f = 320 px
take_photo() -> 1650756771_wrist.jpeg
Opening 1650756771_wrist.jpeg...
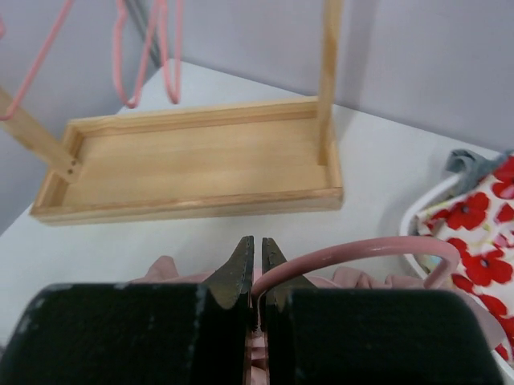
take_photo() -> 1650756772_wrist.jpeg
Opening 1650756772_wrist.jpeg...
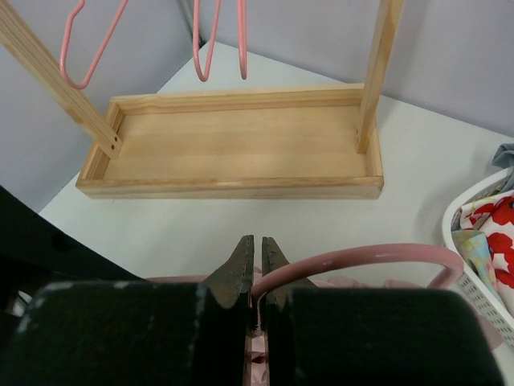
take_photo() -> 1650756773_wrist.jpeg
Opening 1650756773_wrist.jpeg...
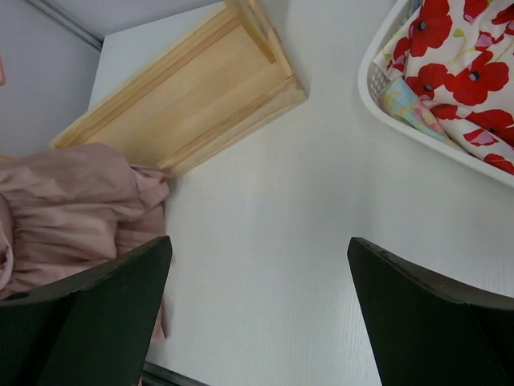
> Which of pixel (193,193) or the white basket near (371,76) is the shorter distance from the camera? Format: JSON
{"answer": "white basket near (371,76)"}
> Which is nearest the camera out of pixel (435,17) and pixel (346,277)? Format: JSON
{"answer": "pixel (435,17)"}
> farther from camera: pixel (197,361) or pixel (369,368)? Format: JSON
{"answer": "pixel (197,361)"}
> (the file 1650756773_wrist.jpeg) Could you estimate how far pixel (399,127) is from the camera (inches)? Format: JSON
{"answer_in": 13.5}
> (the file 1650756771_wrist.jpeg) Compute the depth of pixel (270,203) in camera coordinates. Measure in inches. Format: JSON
{"answer_in": 20.8}
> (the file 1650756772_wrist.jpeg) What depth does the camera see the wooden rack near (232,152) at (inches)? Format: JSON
{"answer_in": 25.0}
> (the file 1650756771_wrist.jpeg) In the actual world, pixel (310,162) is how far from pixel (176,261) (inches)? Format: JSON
{"answer_in": 11.9}
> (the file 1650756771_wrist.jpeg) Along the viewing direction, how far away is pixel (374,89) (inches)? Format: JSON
{"answer_in": 23.7}
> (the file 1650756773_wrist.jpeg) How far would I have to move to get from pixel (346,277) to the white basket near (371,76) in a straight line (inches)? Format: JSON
{"answer_in": 10.1}
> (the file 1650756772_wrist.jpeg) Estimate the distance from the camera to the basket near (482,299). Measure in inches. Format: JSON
{"answer_in": 15.7}
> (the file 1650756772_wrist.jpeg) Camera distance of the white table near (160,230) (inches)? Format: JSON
{"answer_in": 22.6}
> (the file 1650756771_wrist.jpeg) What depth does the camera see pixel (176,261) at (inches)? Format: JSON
{"answer_in": 21.1}
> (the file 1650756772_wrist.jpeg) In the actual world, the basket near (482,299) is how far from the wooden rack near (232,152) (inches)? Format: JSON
{"answer_in": 18.4}
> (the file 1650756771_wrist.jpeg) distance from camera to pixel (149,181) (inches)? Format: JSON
{"answer_in": 24.6}
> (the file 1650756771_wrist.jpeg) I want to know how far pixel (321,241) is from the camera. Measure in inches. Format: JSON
{"answer_in": 20.6}
